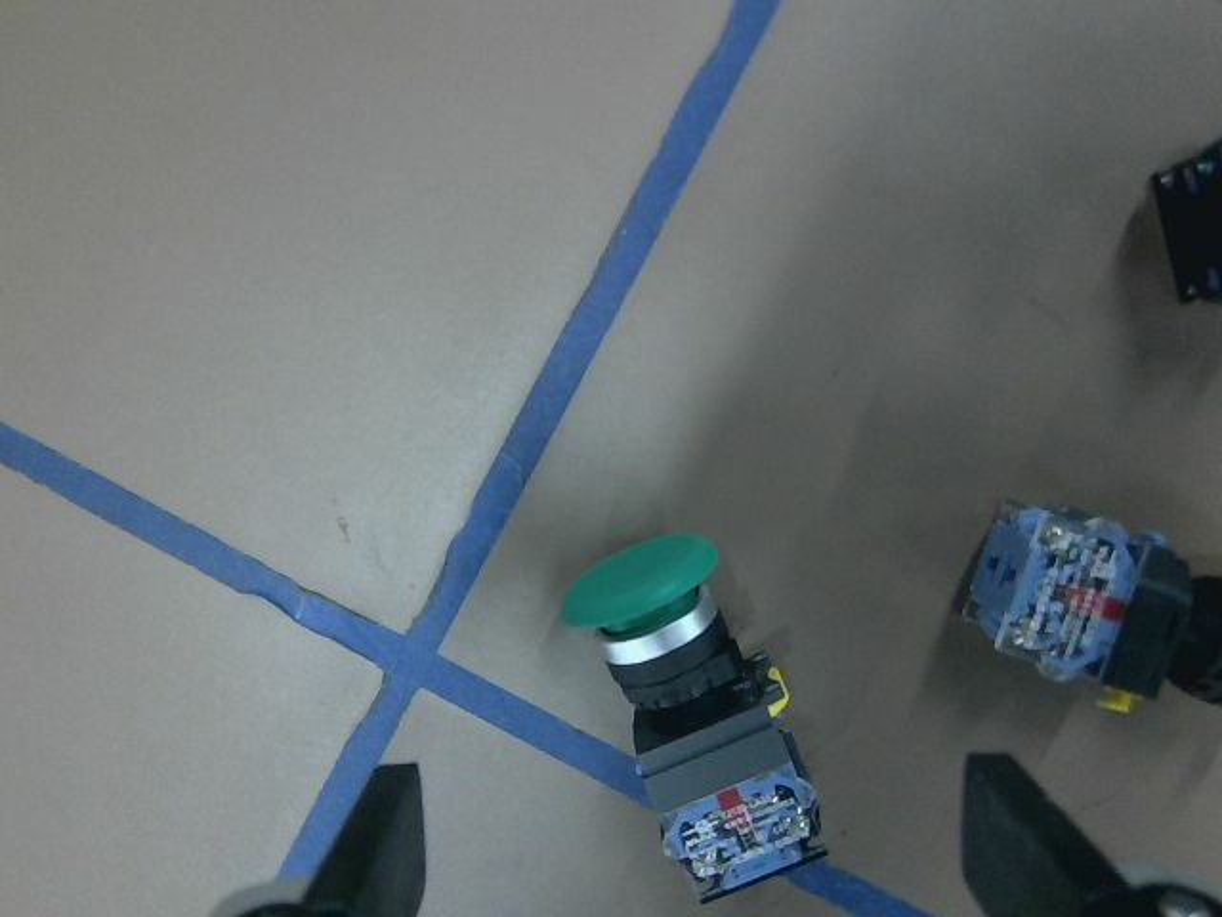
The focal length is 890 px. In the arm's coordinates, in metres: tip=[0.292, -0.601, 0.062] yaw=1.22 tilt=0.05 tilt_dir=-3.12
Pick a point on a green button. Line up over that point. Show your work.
Green button: pixel (671, 631)
Where the gripper would land: (676, 706)
Gap right in the image ~ -0.001 m
Gap up in the image ~ 0.018 m
Image right, in the arm's axes = (cos(yaw), sin(yaw)) = (cos(1.22), sin(1.22)) = (0.344, 0.939)
Image up, in the arm's axes = (-sin(yaw), cos(yaw)) = (-0.939, 0.344)
Move = gap right * image right + gap up * image up = -0.001 * (0.344, 0.939) + 0.018 * (-0.939, 0.344) = (-0.017, 0.005) m
Goal = tip + move = (0.292, -0.601) + (-0.017, 0.005) = (0.275, -0.596) m
Distance to move = sqrt((-0.017)**2 + 0.005**2) = 0.018 m
Lined up before the move (within 0.02 m)? 0.018 < 0.02, so yes
